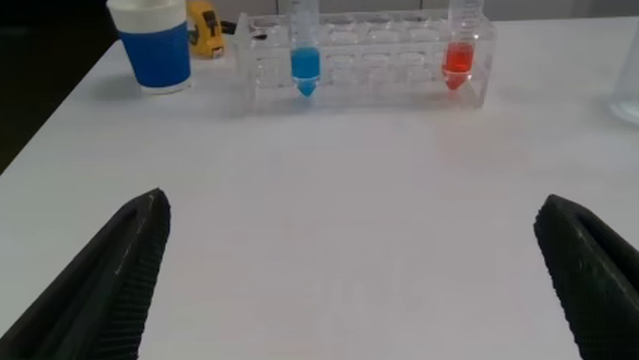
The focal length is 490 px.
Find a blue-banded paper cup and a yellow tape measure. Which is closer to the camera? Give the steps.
Blue-banded paper cup: at (146, 9), depth ≈ 45.9 cm
Yellow tape measure: at (206, 44), depth ≈ 58.6 cm
Comparison: 45.9 < 58.6
Answer: blue-banded paper cup
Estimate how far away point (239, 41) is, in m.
0.45
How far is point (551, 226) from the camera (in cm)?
10.8
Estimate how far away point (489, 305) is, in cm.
28.3
